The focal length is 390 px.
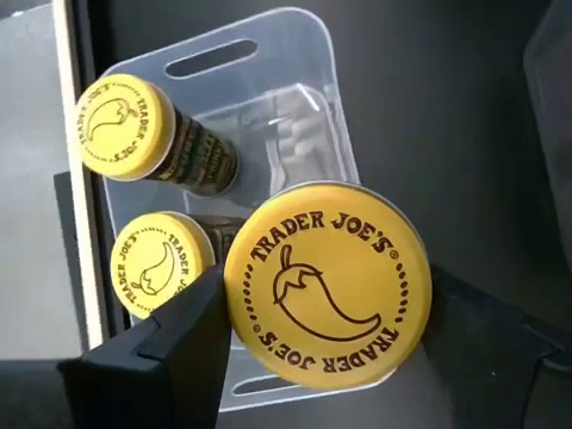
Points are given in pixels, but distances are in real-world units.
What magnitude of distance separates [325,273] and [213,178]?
0.553 feet

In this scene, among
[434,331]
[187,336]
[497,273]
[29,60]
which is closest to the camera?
[187,336]

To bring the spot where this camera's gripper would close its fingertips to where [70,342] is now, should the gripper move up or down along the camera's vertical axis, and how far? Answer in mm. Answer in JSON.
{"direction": "down", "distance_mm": 81}

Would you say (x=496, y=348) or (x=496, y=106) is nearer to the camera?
(x=496, y=348)

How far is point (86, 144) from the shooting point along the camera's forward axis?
0.179 meters

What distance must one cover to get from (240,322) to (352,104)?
0.221 meters

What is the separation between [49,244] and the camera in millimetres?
309

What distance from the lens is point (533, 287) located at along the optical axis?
0.244m

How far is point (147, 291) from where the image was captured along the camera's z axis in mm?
172

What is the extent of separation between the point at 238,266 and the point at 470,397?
54 millimetres

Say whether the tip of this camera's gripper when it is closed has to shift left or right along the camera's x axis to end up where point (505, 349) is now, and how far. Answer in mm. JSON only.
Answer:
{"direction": "right", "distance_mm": 27}

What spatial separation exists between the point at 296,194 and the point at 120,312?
0.255 metres

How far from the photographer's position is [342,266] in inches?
3.22

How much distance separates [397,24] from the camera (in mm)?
273

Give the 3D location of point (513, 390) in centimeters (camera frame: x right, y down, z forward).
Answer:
(3.8, 2.9, 6.3)

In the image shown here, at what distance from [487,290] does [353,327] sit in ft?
0.674

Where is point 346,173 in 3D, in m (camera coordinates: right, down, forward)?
(0.042, -0.029, 0.270)

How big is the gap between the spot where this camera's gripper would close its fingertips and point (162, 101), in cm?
12.1

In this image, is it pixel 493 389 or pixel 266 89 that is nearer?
pixel 493 389

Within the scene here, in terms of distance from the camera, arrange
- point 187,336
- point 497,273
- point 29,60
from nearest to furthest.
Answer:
1. point 187,336
2. point 497,273
3. point 29,60

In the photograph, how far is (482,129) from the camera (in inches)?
10.12

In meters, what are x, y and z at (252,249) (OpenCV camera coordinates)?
(-0.007, 0.008, 0.085)

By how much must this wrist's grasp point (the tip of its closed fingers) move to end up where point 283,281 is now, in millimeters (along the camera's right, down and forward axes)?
(-11, -6, -25)

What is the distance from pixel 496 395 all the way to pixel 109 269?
28.6 cm

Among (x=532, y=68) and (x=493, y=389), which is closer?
(x=493, y=389)

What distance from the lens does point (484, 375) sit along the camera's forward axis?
71mm

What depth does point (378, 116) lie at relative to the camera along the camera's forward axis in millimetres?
271
